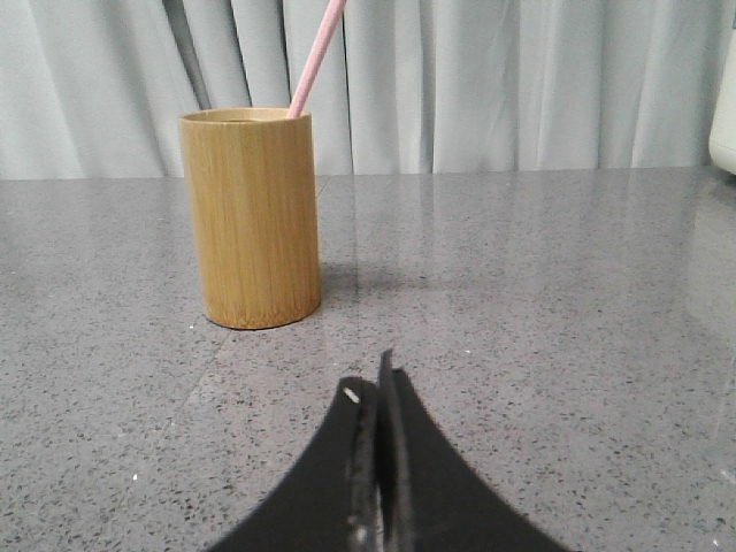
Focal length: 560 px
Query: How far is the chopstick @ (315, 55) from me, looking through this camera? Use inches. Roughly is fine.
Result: 13 in
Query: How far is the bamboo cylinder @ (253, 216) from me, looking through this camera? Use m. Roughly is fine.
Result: 0.34 m
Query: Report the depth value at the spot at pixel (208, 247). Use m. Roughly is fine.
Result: 0.35 m
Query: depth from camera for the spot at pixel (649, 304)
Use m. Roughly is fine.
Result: 0.38 m
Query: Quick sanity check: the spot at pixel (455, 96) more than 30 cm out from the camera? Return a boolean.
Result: true
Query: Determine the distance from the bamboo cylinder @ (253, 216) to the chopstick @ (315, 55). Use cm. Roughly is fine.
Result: 10 cm
